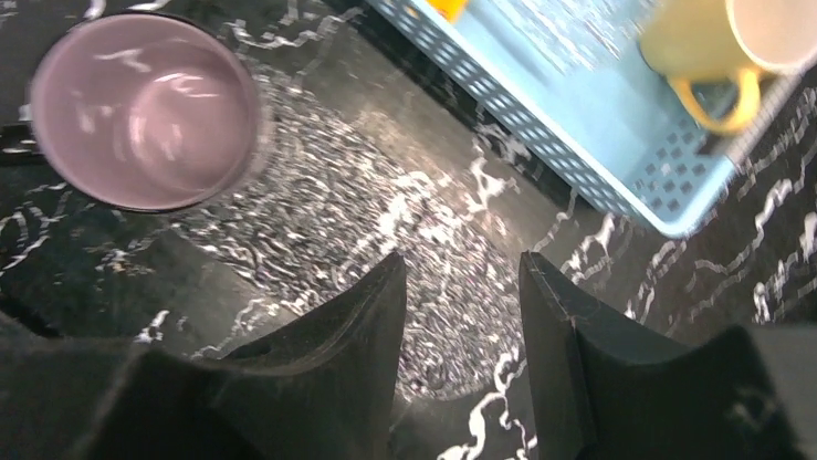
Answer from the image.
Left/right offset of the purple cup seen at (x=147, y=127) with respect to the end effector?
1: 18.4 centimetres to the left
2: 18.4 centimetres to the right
1: 18.4 centimetres to the left
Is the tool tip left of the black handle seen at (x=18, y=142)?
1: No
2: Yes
1: No
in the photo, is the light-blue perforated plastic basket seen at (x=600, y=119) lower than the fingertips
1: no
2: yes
1: no
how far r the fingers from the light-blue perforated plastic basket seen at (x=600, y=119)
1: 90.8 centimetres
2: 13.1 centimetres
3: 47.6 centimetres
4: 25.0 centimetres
4: 25.0 centimetres
